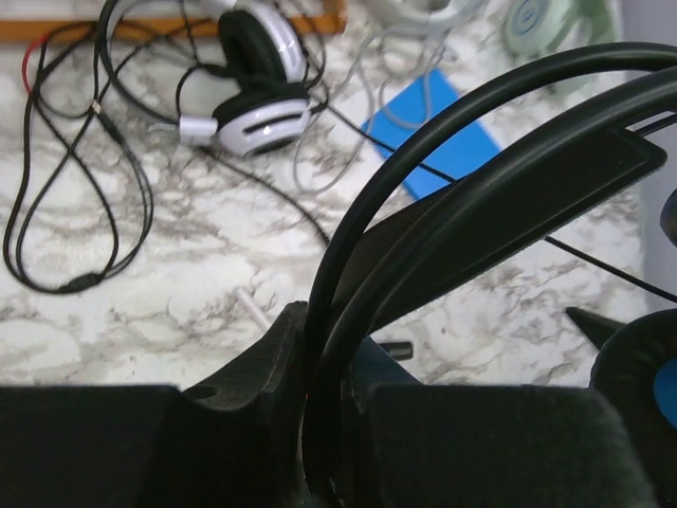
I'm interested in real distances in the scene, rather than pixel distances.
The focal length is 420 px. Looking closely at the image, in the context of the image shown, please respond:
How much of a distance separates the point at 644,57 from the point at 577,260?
0.676m

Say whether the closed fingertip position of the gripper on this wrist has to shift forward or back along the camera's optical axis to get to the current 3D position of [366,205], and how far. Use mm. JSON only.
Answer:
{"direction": "back", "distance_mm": 46}

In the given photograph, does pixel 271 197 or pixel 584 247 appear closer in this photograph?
pixel 271 197

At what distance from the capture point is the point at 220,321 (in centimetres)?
46.3

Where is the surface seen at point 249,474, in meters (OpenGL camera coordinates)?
(-0.012, -0.028, -0.054)

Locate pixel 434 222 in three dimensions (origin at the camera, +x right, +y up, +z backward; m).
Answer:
(0.018, 0.007, -0.080)

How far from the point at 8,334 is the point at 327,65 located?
0.455m

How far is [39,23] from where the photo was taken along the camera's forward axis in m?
0.385

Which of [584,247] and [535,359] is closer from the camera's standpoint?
[535,359]

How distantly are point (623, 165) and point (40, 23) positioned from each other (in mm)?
495

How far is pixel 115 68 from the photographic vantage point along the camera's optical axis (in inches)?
16.91

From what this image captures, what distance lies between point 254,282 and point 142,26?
0.290m

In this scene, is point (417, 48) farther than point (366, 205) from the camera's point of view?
Yes

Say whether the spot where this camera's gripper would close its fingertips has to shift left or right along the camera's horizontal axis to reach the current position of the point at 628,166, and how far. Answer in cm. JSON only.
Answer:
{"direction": "right", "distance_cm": 7.2}

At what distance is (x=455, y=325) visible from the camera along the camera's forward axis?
58.7 centimetres

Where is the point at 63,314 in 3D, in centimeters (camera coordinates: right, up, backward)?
(-27.5, -5.5, -40.5)

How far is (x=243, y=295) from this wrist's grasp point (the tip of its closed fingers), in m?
0.342

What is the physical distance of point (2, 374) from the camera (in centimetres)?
38.4

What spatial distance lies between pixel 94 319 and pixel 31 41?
273 millimetres

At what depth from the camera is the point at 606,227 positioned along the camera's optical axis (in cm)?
72.1

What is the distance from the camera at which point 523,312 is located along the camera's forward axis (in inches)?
25.12

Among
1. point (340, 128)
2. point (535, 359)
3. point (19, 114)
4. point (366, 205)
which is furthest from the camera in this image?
point (535, 359)

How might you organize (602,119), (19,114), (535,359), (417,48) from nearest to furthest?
(602,119)
(19,114)
(417,48)
(535,359)

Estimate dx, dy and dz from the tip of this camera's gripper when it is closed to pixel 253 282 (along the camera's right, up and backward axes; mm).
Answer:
(-96, -8, -330)

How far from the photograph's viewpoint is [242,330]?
0.472 m

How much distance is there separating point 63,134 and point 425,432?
49.2 cm

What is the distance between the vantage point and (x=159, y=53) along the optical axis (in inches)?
17.59
